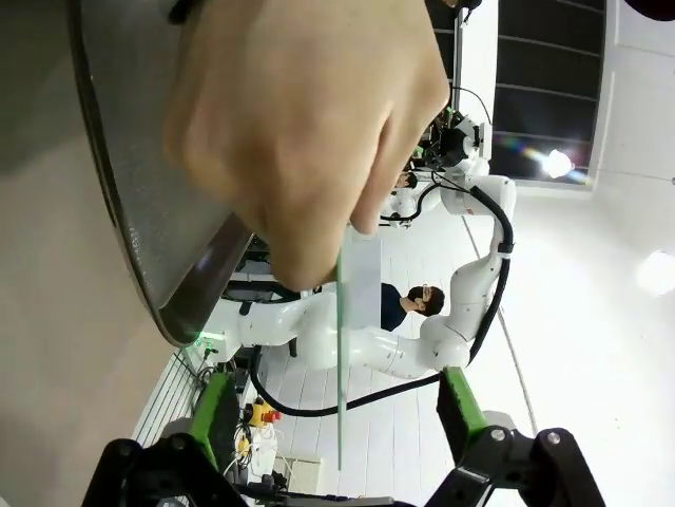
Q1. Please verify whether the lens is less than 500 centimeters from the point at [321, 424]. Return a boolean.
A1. true

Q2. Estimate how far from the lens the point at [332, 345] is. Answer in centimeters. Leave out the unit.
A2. 91.5

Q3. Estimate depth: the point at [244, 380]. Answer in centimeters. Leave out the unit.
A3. 125.7

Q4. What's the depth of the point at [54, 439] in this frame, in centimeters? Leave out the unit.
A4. 30.5

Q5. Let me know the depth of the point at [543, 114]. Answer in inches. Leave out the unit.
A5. 200.9

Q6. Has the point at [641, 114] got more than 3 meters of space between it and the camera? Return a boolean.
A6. true

